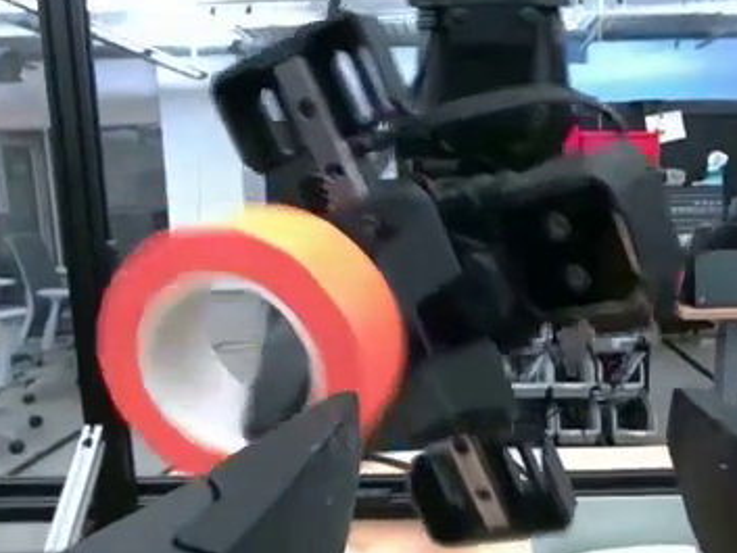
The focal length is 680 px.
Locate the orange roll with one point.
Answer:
[253, 332]

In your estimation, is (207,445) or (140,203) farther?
(140,203)

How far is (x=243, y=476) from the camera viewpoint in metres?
0.075

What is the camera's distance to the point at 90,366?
2.377ft

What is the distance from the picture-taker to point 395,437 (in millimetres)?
194

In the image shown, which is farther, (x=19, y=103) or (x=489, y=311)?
(x=19, y=103)

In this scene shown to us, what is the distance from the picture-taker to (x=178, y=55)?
4931 mm

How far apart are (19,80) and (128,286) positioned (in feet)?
17.806

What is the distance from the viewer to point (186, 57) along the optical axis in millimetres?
4968

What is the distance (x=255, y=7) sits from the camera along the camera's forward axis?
4.706 m

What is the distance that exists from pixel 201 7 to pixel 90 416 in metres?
4.487

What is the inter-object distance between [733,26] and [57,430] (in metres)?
5.016

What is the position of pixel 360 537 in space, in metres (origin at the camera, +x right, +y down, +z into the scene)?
(-0.007, 0.262, 0.673)

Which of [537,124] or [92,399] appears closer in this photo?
[537,124]

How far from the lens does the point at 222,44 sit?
4730 millimetres

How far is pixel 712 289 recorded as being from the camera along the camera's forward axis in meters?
2.205

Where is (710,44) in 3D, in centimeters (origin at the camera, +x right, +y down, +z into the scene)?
(246.8, -167.5, 463.9)

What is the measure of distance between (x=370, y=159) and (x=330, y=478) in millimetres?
140
